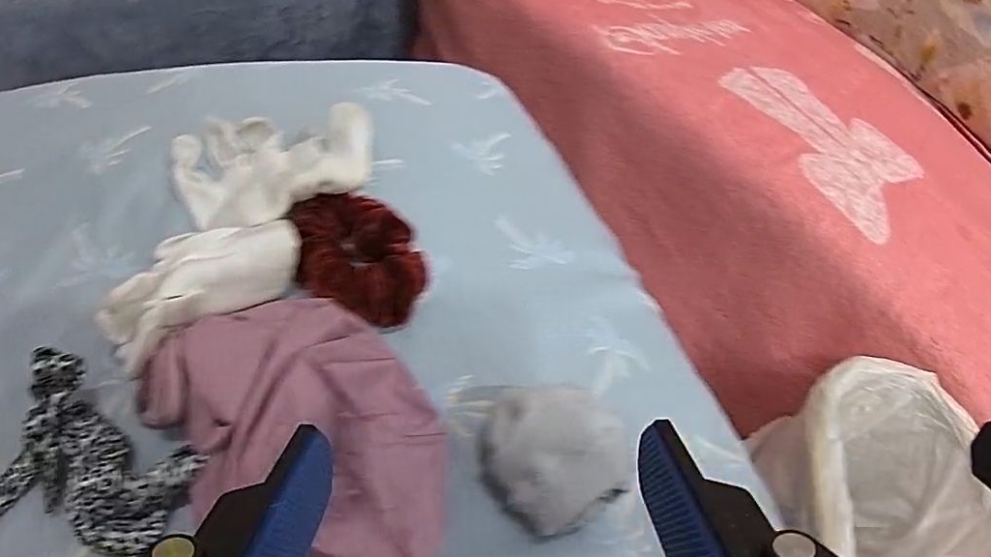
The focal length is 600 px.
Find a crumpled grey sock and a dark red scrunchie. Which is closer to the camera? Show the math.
Crumpled grey sock: pixel (552, 454), depth: about 22.7 cm
Dark red scrunchie: pixel (364, 260), depth: about 29.5 cm
Depths: 22.7 < 29.5
Answer: crumpled grey sock
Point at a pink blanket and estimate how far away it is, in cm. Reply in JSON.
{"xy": [765, 188], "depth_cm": 43.6}
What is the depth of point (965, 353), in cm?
36.6
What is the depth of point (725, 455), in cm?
29.6
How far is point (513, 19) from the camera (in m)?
0.556
